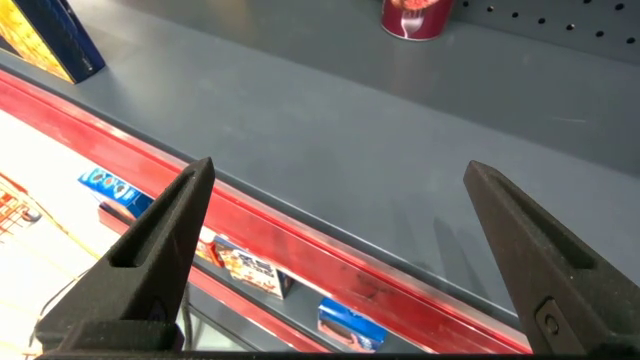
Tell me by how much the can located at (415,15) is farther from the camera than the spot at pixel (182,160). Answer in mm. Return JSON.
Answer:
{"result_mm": 93}
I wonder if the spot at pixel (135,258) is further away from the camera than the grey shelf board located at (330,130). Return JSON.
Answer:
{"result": false}
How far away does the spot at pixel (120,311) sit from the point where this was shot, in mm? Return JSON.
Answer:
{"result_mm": 64}
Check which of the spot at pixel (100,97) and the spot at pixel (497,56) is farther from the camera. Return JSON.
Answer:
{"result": "spot at pixel (497,56)"}
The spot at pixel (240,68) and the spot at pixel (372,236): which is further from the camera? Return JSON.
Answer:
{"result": "spot at pixel (240,68)"}
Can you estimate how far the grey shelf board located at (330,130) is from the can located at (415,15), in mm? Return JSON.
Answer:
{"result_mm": 165}
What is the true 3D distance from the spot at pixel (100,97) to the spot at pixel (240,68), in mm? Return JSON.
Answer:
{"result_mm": 98}
